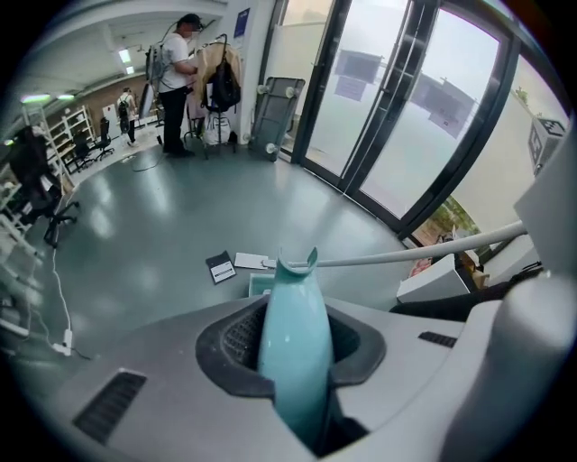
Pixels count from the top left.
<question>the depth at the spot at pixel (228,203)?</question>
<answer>Around 44.5 inches</answer>
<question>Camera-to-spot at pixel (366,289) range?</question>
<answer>Around 35.6 inches</answer>
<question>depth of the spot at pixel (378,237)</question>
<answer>Around 50.6 inches</answer>
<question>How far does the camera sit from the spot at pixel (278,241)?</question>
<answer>Around 39.4 inches</answer>
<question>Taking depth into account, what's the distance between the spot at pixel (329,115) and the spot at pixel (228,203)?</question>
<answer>Around 59.2 inches</answer>
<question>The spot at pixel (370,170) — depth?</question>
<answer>Around 51.8 inches</answer>
